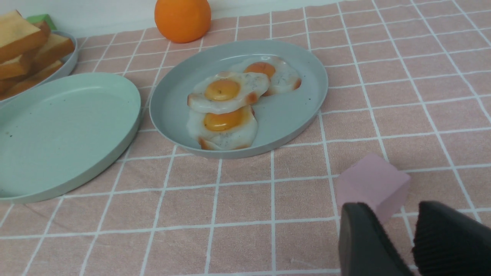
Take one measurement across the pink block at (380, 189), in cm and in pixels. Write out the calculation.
Real span ≈ 4.9 cm
Opposite edges: (342, 173), (405, 200)
Span in the image = √((405 - 342)² + (200 - 173)²) = 69 px
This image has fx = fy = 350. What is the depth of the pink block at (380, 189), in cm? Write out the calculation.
Distance from the camera = focal length × real span / span in the image = 350 × 4.9 / 69 = 24.9 cm
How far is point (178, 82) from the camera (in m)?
0.407
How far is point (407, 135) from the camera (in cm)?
30.6
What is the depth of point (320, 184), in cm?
28.4
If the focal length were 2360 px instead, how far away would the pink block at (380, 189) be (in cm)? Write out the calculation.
Distance from the camera = focal length × real span / span in the image = 2360 × 4.9 / 69 = 167.6 cm
